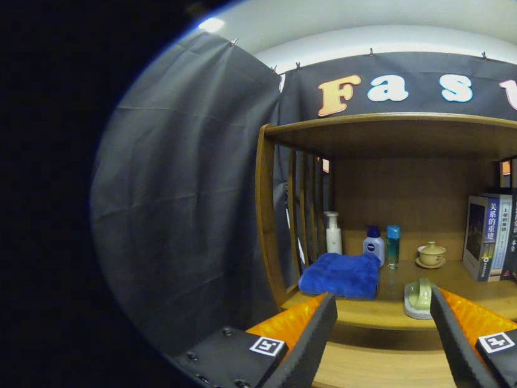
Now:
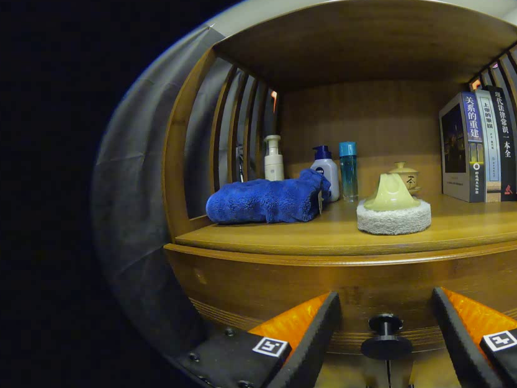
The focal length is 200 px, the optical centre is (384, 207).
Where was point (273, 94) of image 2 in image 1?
[326, 164]
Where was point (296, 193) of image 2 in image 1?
[368, 285]
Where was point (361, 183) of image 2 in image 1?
[401, 252]
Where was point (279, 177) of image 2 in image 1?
[339, 249]
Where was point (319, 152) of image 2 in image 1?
[371, 231]
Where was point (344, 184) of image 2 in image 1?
[388, 254]
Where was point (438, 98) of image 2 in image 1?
[471, 178]
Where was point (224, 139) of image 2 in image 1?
[296, 225]
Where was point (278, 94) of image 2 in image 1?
[330, 161]
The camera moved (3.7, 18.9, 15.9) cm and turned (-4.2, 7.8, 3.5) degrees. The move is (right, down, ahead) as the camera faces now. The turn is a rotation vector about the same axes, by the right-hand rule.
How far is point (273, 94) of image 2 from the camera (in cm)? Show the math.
Same point in image 1: (326, 164)
Lens distortion: too large to triangulate
Estimated depth ~ 43.2 cm
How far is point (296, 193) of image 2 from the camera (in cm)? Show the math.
Same point in image 1: (368, 285)
Lens distortion: too large to triangulate
Estimated depth ~ 24.9 cm
